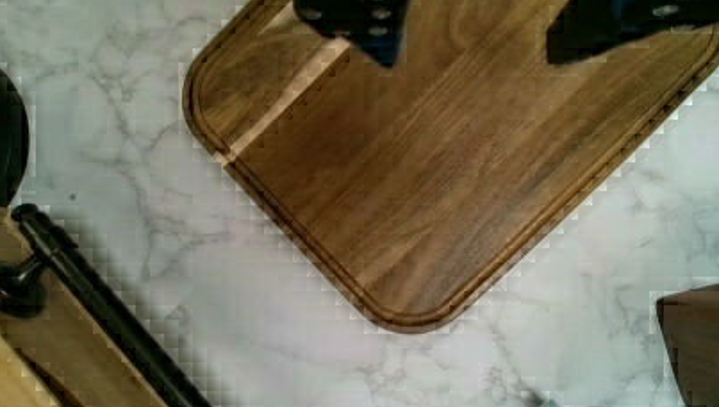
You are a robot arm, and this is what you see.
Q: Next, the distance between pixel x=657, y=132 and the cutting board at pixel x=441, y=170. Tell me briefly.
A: Between pixel x=657, y=132 and the cutting board at pixel x=441, y=170, the distance is 7.0 inches.
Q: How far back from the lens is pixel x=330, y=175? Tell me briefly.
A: From the lens, pixel x=330, y=175 is about 18.0 inches away.
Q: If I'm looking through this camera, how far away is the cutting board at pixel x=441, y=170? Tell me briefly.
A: The camera is separated from the cutting board at pixel x=441, y=170 by 17.6 inches.
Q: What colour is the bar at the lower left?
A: Black
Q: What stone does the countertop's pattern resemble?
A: Marble
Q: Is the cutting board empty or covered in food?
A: The cutting board is empty.
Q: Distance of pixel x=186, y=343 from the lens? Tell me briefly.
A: Pixel x=186, y=343 lies at roughly 18.6 inches from the camera.
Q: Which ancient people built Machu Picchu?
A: The Inca
